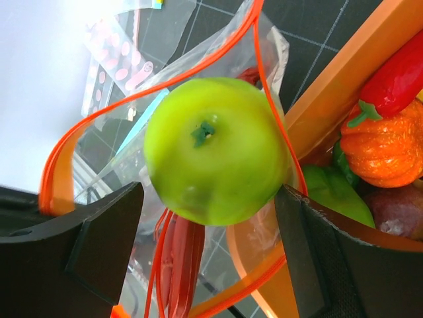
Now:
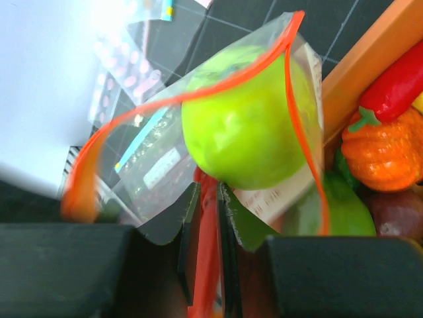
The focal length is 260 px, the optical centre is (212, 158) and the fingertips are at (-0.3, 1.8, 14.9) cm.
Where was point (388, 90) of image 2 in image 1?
[389, 82]
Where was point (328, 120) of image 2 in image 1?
[326, 113]
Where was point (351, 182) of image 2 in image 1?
[350, 178]
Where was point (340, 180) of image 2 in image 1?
[339, 177]
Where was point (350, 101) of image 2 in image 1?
[349, 94]
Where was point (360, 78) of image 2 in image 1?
[360, 69]
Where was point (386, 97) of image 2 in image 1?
[387, 90]
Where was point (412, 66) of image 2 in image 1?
[415, 56]
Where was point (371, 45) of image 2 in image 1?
[373, 32]
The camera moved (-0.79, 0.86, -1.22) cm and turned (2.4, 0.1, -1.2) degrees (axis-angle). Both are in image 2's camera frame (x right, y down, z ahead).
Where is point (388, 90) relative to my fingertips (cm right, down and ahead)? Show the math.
In image 1: (389, 82)
Lens distortion: small
With the camera's turn undone = (389, 82) rotated by (-2.4, -0.1, 1.2) degrees = (388, 97)
Disparity in y = 97 - 90 = 7 px, too small to triangulate
Estimated depth ≈ 19.8 cm
Right of the camera ≈ 13.6 cm
Down from the camera ≈ -5.3 cm
From the fingertips = (right, down, depth) - fingertips = (13.6, -5.3, 19.8) - (-0.3, 1.8, 14.9) = (13.9, -7.1, 4.9) cm
Between the fingers? no
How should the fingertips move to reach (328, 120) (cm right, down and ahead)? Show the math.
In image 1: (326, 113)
Lens distortion: small
With the camera's turn undone = (326, 113) rotated by (-2.4, -0.1, 1.2) degrees = (326, 127)
Disparity in y = 127 - 120 = 7 px, too small to triangulate
Estimated depth ≈ 22.1 cm
Right of the camera = (x - centre x) · depth / focal length = (328 - 212) · 22.1 / 260 = 9.9 cm
Down from the camera = (y - centre y) · depth / focal length = (120 - 158) · 22.1 / 260 = -3.2 cm
From the fingertips = (right, down, depth) - fingertips = (9.9, -3.2, 22.1) - (-0.3, 1.8, 14.9) = (10.2, -5.0, 7.2) cm
Between the fingers? no
